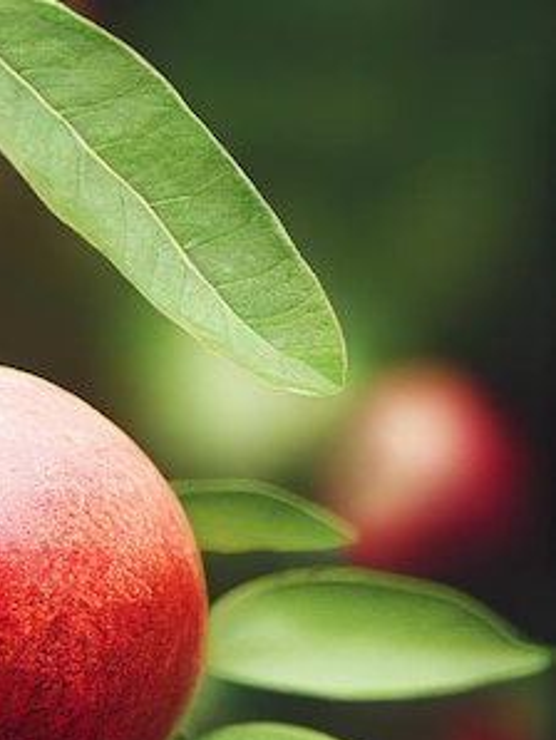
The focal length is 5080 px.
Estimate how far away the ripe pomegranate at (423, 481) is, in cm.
97.1
